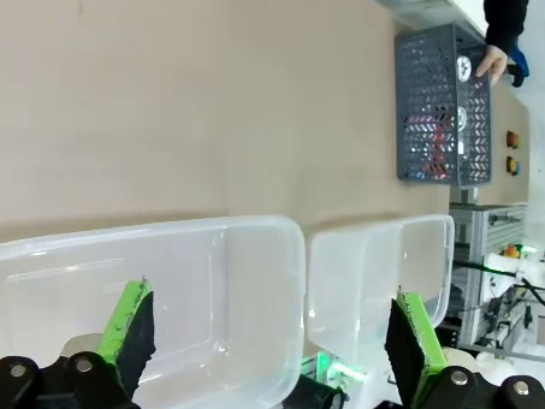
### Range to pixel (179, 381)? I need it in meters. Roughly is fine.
Estimated at 0.48 meters.

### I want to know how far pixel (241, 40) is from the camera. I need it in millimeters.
Roughly 510 millimeters.

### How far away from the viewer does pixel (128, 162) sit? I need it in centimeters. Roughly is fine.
Depth: 42 centimeters.

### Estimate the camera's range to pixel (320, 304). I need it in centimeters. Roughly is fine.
Somewhere near 66 centimeters.

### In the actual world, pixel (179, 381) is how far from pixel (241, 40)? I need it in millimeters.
Around 419 millimeters.

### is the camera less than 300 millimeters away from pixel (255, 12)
No

